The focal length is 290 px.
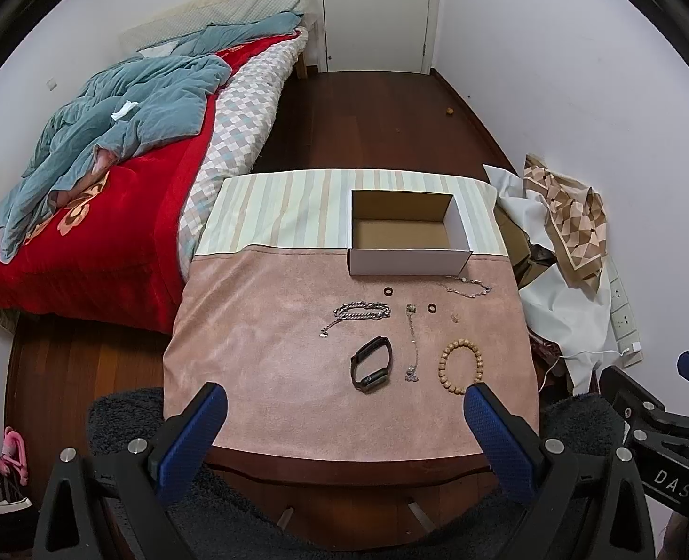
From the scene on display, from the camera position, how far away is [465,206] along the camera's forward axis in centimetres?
52.6

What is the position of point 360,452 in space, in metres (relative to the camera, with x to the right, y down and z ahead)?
(0.021, 0.219, 0.319)

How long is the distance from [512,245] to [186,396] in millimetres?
967

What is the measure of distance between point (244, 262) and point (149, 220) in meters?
0.229

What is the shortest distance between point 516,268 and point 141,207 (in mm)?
1045

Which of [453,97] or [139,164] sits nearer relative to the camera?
[139,164]

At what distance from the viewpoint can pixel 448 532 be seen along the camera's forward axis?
0.801 feet

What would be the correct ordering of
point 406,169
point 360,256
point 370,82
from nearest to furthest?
1. point 360,256
2. point 406,169
3. point 370,82

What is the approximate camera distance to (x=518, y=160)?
3.662 ft

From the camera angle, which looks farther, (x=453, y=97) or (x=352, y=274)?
(x=453, y=97)

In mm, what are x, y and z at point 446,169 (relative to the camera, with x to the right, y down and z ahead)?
(488, -537, 1259)

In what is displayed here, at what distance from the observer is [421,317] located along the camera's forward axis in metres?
0.412

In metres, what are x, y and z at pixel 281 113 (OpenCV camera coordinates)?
(-0.392, -1.050, 1.561)

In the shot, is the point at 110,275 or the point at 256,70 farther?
the point at 256,70

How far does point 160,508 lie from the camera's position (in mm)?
40

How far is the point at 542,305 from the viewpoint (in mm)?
743

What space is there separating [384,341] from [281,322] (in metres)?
0.151

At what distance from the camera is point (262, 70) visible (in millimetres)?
913

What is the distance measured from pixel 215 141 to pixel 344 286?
1.722 feet

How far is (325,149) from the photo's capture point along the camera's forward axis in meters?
1.330

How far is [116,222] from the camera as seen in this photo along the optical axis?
46.0 centimetres

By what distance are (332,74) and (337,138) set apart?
3.511 feet

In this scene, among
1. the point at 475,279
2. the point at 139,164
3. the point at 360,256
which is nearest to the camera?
the point at 360,256
